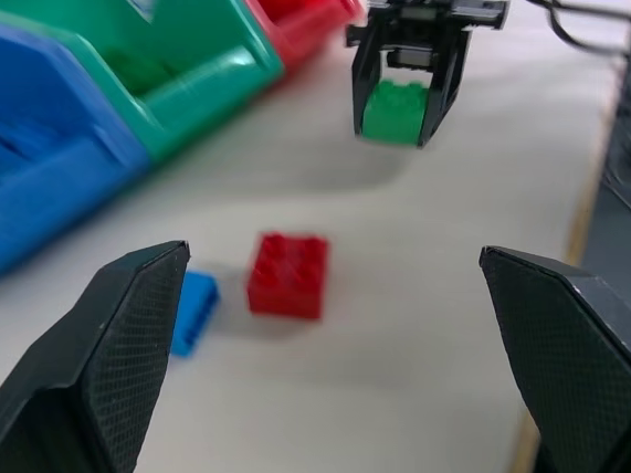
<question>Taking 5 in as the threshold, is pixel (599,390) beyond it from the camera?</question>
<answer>No.</answer>
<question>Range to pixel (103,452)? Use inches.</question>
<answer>It's roughly 2.4 in from the lens.</answer>
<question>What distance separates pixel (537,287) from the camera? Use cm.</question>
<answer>Estimated at 8.1 cm.</answer>
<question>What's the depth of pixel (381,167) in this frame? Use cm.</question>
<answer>It's roughly 25.7 cm from the lens.</answer>
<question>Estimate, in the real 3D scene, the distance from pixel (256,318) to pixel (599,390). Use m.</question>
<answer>Approximately 0.143 m.</answer>
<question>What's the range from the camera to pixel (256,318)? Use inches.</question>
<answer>Depth: 7.4 in.</answer>
